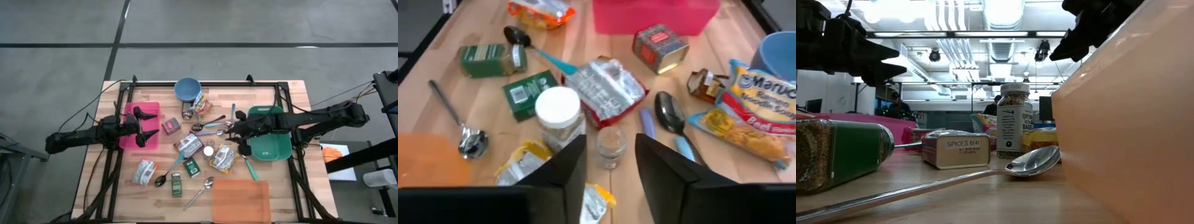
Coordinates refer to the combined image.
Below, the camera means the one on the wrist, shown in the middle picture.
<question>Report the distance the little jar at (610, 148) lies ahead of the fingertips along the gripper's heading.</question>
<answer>109 millimeters</answer>
